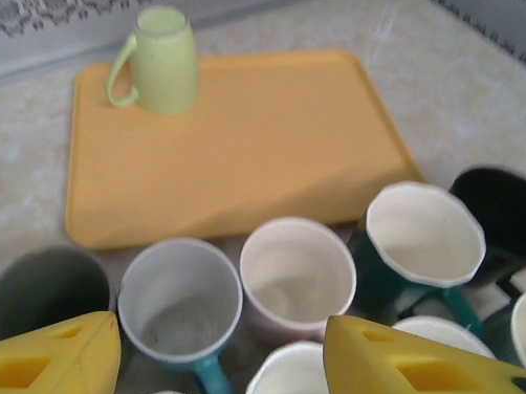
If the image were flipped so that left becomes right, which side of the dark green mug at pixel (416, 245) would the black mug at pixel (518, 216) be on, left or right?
left
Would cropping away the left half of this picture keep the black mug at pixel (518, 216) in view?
yes
